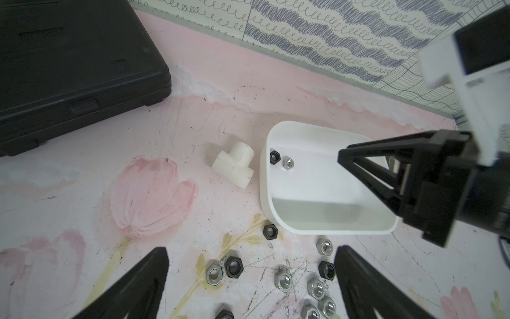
Which way should the end effector shift to line up with the black case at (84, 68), left or right?
=> left
Vertical misalignment, gripper frame, to the black case: how much and which way? Give it in m. Leave out the unit. Positive means down.
=> -0.079
to get to the black nut at (234, 268), which way does the gripper go and how far on each axis
Give it in m. Leave out the unit. Use signs: + is right and down and forward.
=> -0.025, 0.159, 0.096
Along the approach vector, what's the offset from the TCP to the black case? Give it in m. Leave out the unit.
=> 0.197
